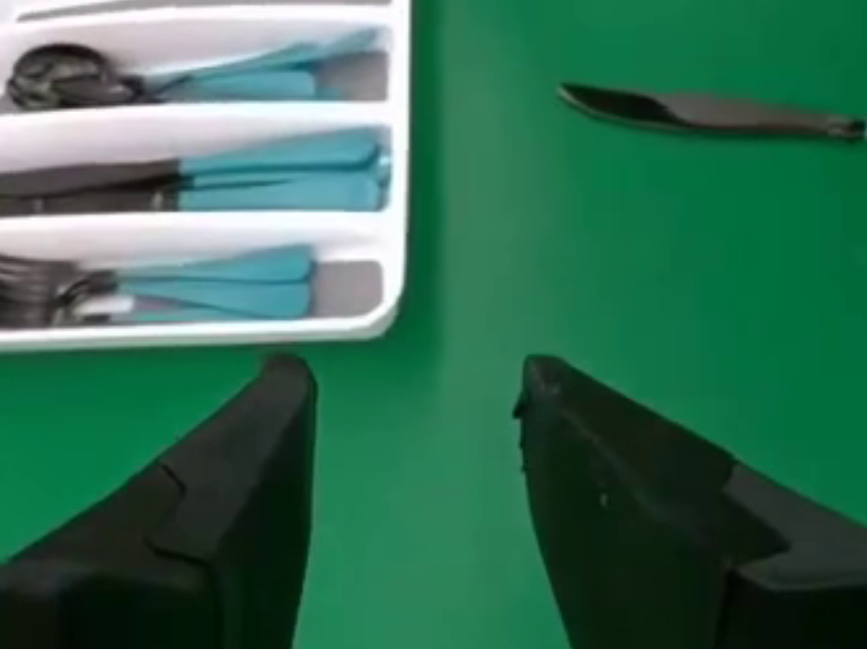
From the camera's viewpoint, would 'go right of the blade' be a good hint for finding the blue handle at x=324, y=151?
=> No
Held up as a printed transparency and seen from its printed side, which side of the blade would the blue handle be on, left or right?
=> Left
